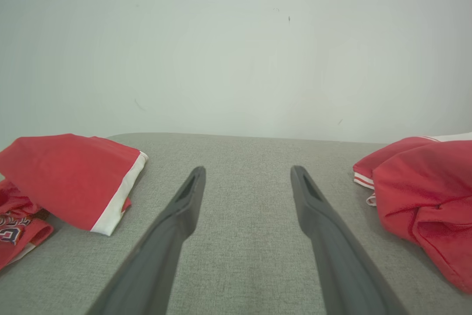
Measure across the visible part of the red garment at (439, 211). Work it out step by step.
True size ≈ 13.1 cm
Opposite edges: (439, 142), (440, 271)
Apparent size = √((440 − 439)² + (271 − 142)²) = 129 px
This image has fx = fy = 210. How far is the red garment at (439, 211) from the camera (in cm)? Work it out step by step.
Distance = focal length × true size / apparent size = 210 × 13.1 / 129 = 21.3 cm
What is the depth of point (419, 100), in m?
0.59
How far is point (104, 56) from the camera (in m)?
0.55
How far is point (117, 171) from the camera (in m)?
0.27
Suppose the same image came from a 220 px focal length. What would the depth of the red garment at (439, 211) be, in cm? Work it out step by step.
Distance = focal length × true size / apparent size = 220 × 13.1 / 129 = 22.3 cm
